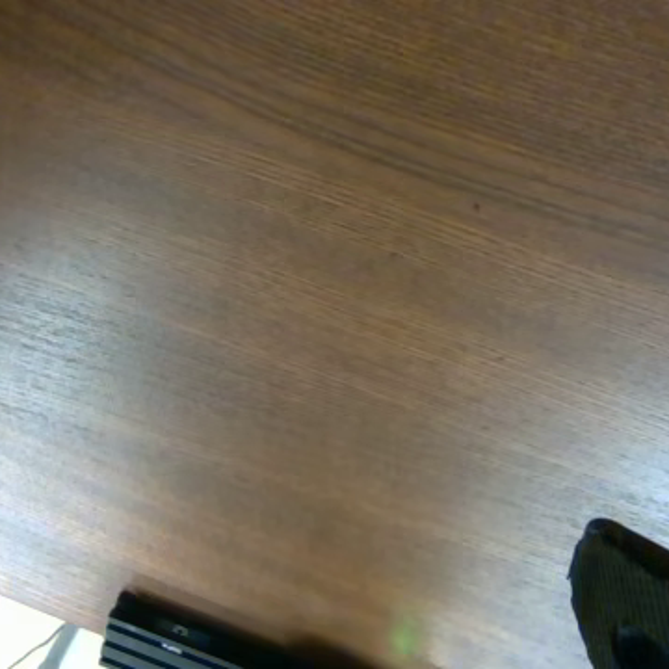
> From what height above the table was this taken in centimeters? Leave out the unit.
25.3
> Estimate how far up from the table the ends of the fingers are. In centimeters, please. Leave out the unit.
18.6
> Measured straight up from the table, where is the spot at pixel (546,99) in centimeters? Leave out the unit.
0.0
